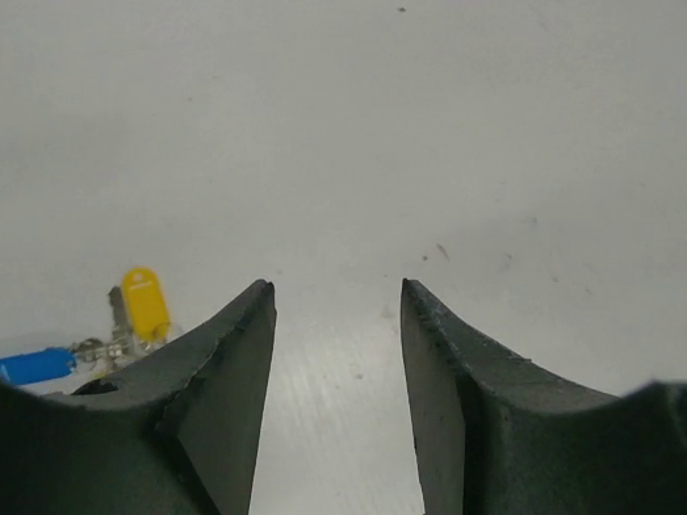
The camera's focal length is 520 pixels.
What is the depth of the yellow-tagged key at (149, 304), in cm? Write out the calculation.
Real size ≈ 2.3 cm
Opposite edges: (126, 311), (164, 300)
Size in the image = √((164 - 126)² + (311 - 300)²) = 40 px
Depth = focal length × real size / size in the image = 520 × 2.3 / 40 = 29.9 cm
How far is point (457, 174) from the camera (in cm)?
41.7
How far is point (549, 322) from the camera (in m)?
0.40
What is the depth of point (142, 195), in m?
0.35
